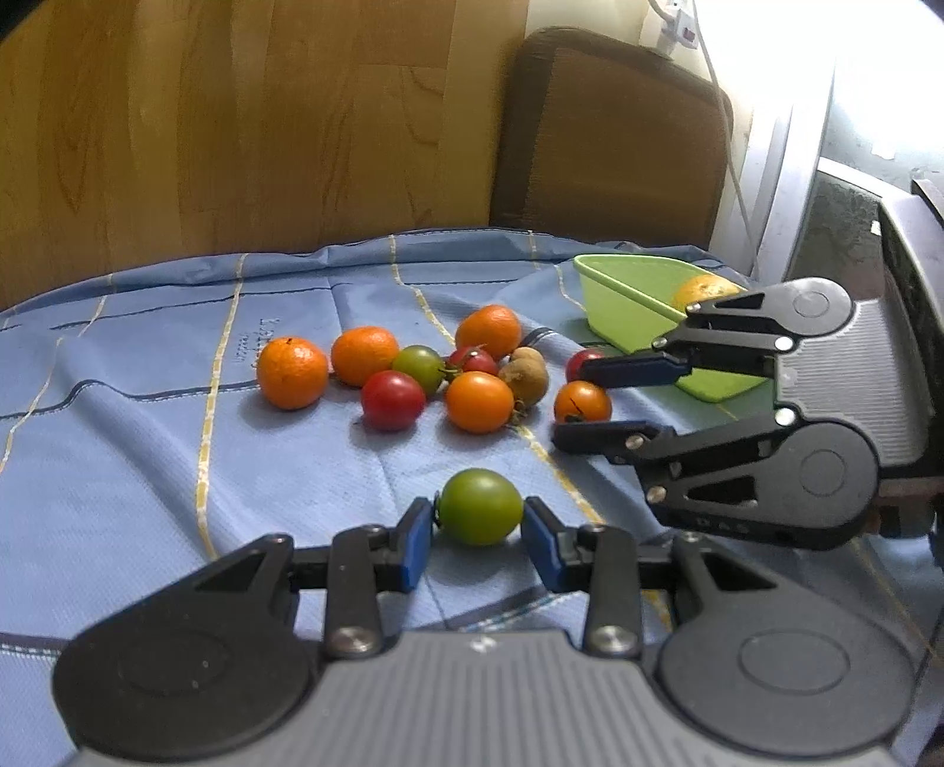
If rows were numbered upward starting from the bottom edge, which of the green tomato at x=479, y=507 or the yellow fruit at x=702, y=286 would be in a lower-numbered row?
the green tomato
To guide a person at the camera from the green tomato at x=479, y=507 to the yellow fruit at x=702, y=286, do I say go left or right?
right
Would a camera move just long enough to touch the yellow fruit at x=702, y=286 be too short to touch the green tomato at x=479, y=507?
no
Which side should I shove the blue cloth at x=110, y=384 from, left or right, so it slides out of the frame across the closer side edge?
right
With y growing downward, would a filter keeping objects whose y is smaller than the y of the yellow fruit at x=702, y=286 keep the green tomato at x=479, y=507?
no
If someone looked at this image through the back of the sheet, on which side of the green tomato at x=479, y=507 would they see the yellow fruit at x=702, y=286, right or left?
left
